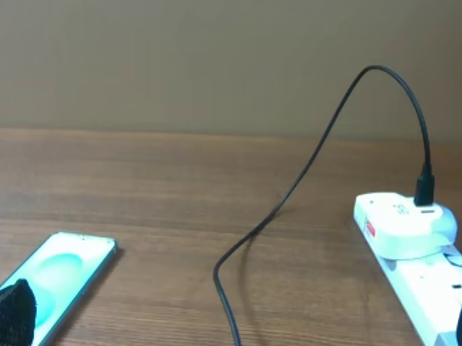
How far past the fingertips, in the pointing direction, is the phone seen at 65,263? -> 0.231 metres.
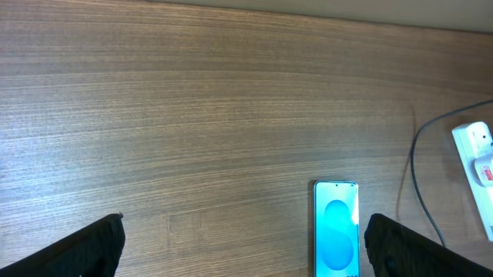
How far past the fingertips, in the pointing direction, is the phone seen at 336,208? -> 0.204 metres.
